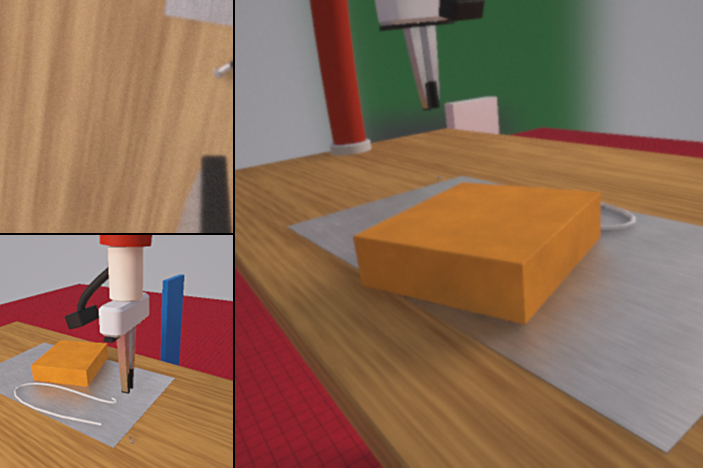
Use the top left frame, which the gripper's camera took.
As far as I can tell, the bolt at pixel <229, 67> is 22.8 centimeters from the camera.
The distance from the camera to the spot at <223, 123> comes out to 24.5 centimeters.
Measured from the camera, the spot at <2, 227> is 29.5 centimeters away.
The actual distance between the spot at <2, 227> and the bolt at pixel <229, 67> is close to 15.2 centimeters.
